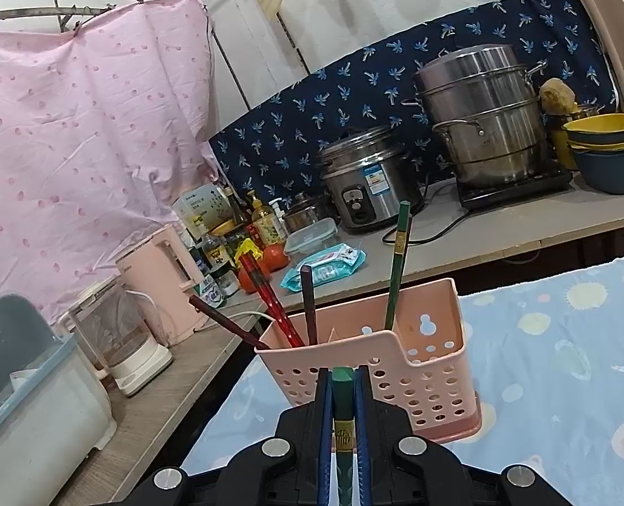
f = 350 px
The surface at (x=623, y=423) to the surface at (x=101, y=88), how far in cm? 140.5 cm
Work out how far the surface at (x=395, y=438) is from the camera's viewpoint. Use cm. 7.7 cm
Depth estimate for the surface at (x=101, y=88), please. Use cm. 91.3 cm
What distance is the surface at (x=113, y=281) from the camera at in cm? 65.2 cm
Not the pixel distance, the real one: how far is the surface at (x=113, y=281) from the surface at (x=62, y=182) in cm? 35.2 cm
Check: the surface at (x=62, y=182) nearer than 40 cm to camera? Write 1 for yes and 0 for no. 0
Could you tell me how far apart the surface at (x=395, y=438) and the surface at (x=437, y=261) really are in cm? 56.4 cm
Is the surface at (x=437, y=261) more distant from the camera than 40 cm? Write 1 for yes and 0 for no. 1
